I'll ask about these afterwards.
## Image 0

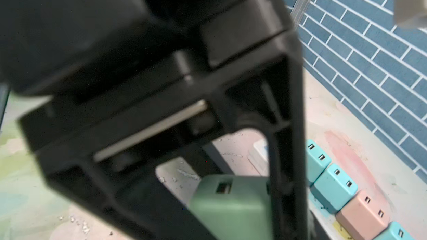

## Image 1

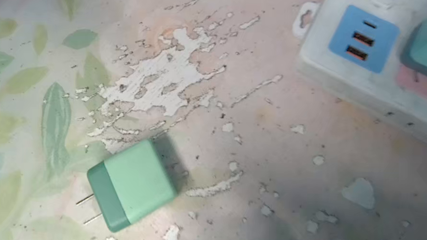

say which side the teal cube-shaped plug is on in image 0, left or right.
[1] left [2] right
[2] right
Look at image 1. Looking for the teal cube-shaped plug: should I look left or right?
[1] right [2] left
[2] left
